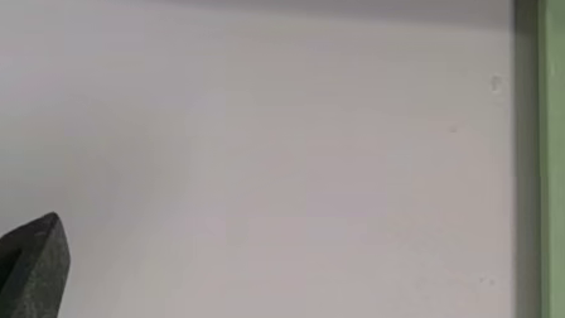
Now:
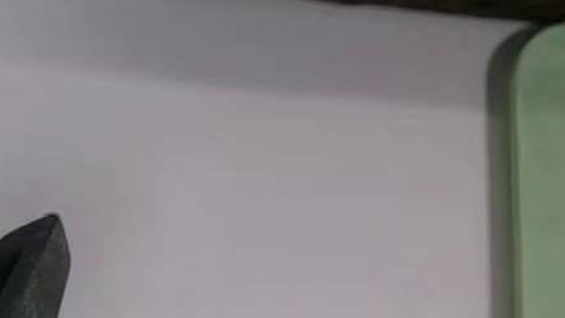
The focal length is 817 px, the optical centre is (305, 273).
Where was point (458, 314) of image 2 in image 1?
[479, 260]
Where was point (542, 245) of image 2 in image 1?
out of view
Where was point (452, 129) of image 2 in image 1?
[474, 54]
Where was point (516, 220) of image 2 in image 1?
[544, 155]
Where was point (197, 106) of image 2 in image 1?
[190, 30]
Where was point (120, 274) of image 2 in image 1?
[108, 219]
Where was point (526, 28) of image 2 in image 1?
out of view
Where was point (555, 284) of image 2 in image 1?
out of view
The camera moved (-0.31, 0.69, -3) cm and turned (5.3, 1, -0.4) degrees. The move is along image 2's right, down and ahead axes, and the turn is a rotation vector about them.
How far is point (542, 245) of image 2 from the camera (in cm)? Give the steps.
Same point in image 1: out of view, so can't triangulate
Depth ≈ 36.3 cm
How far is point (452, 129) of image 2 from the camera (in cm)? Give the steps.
Same point in image 1: (474, 54)
Lens distortion: small
Without the rotation = (474, 54) rotated by (-5.3, -1, 0.4) degrees = (457, 135)
Shift in y = 135 - 129 = 6 px, too small to triangulate
Depth ≈ 37.3 cm
